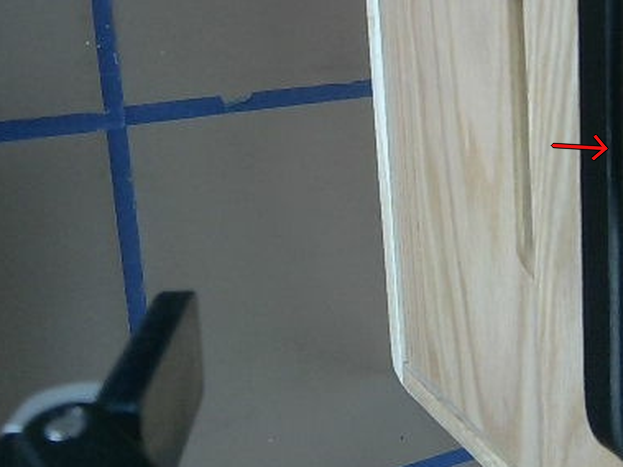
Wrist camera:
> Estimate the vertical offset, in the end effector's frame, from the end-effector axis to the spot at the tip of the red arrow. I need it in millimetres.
27mm up
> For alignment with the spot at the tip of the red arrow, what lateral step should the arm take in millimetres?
44mm to the right
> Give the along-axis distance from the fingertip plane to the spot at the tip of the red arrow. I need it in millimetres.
34mm
